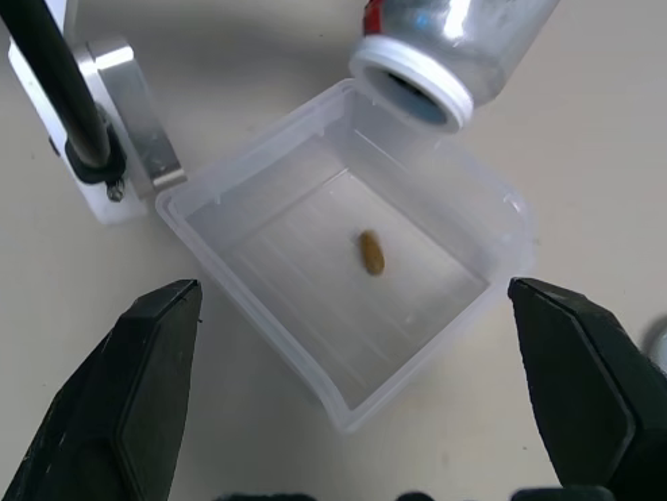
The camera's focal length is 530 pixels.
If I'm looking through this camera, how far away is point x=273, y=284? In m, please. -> Approx. 0.218 m.
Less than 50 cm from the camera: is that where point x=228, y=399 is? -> Yes.
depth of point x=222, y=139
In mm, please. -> Approx. 274 mm.
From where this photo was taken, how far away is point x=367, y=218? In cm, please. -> Approx. 24.1 cm.
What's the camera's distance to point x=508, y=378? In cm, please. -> Approx. 20.0 cm.
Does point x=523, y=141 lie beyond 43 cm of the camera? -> No.
